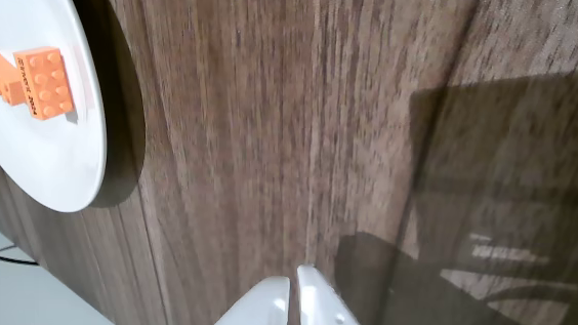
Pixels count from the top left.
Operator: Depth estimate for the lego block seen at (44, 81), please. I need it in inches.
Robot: 7.1 inches.
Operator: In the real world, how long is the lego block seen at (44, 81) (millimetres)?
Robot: 34 millimetres.
